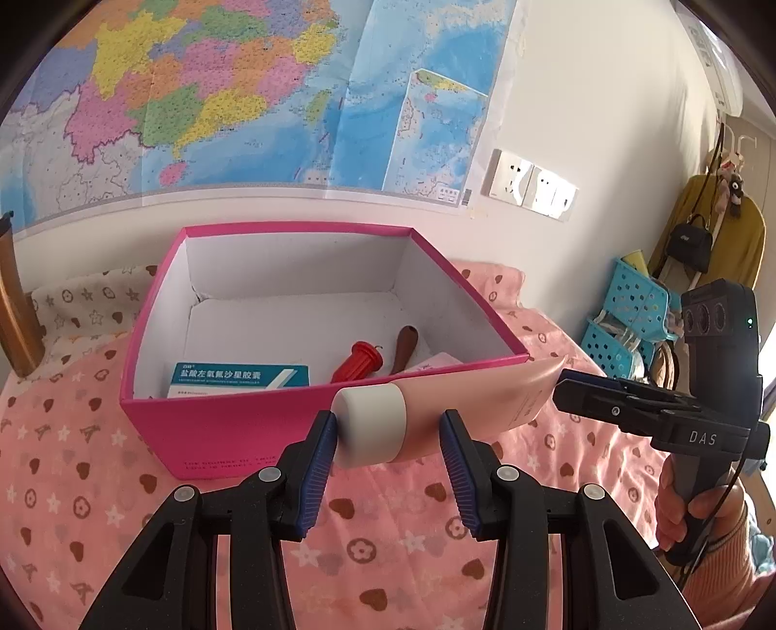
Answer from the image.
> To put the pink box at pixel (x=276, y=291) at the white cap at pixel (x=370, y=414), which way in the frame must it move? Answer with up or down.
down
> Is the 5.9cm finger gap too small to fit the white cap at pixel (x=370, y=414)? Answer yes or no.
no
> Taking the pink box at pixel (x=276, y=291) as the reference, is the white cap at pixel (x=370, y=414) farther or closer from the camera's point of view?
closer
